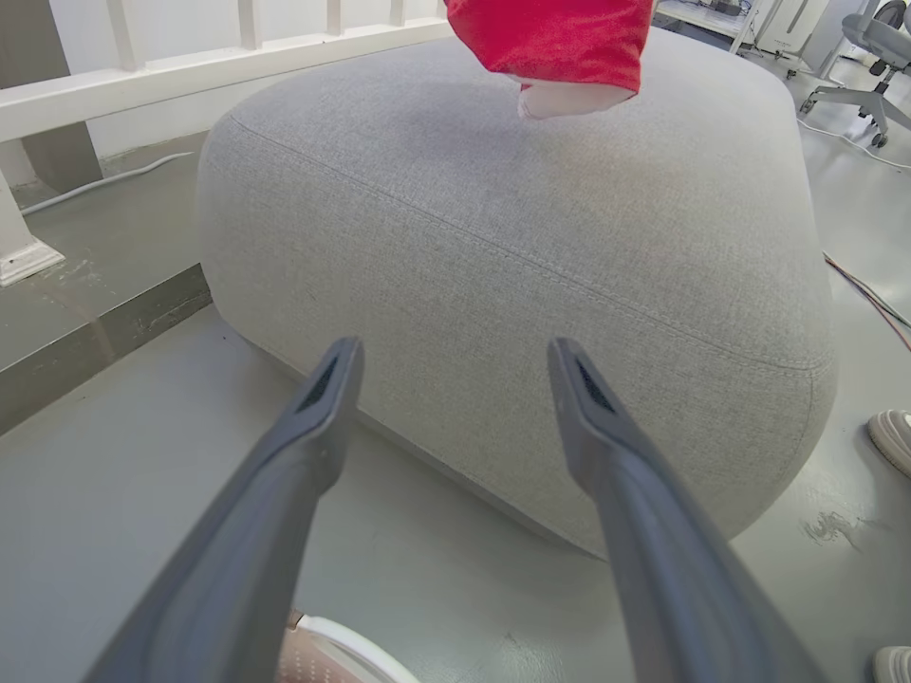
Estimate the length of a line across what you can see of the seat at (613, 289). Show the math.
Physical size ≈ 52.7 cm
Edges: (227, 322), (826, 271)
Size in pixels = sqrt((826 - 227)^2 + (322 - 271)^2) = 601 px
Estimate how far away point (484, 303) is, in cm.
31.5
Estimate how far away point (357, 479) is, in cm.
50.6
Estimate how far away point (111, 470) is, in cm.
45.8
